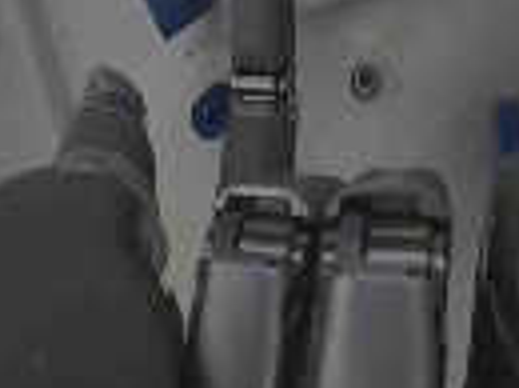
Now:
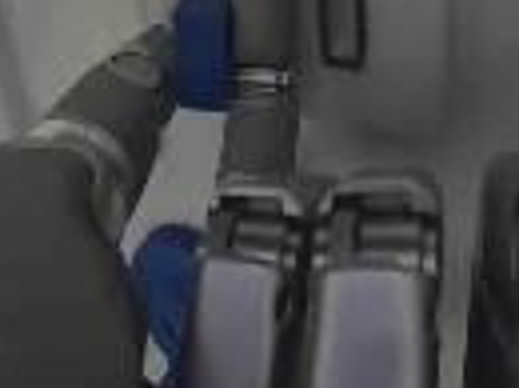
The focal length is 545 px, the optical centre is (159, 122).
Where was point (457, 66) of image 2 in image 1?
out of view
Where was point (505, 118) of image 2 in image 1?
out of view
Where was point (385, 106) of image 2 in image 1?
out of view
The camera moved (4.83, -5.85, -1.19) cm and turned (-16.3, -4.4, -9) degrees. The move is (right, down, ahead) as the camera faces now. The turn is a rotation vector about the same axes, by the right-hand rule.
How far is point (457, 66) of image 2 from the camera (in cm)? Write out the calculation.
In image 1: out of view, so can't triangulate
Depth by eye ≈ 11.7 cm
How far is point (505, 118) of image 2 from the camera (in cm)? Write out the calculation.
In image 1: out of view, so can't triangulate
Depth by eye ≈ 11.4 cm
